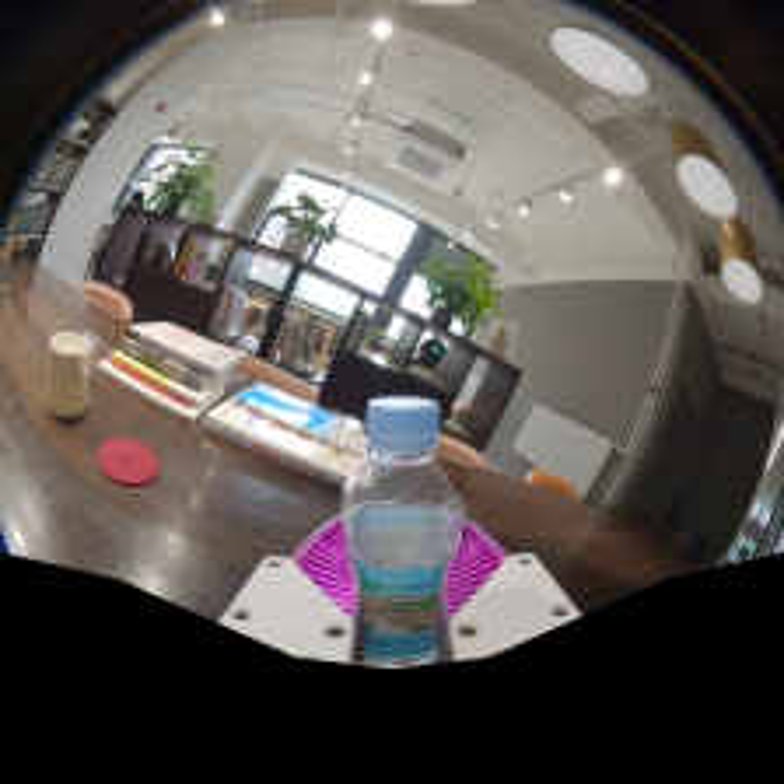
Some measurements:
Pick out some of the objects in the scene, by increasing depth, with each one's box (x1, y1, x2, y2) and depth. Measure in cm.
1. stack of books: [98, 322, 245, 424]; 44.0 cm
2. stack of books: [203, 382, 368, 486]; 50.3 cm
3. orange chair: [238, 357, 318, 402]; 84.3 cm
4. orange chair: [438, 434, 490, 469]; 102.4 cm
5. orange chair: [525, 469, 578, 497]; 114.8 cm
6. green potted plant: [147, 147, 214, 220]; 120.0 cm
7. green potted plant: [270, 192, 336, 259]; 164.1 cm
8. green potted plant: [420, 256, 504, 332]; 177.4 cm
9. ceiling air conditioner: [382, 122, 466, 189]; 273.6 cm
10. white radiator: [514, 402, 612, 497]; 350.1 cm

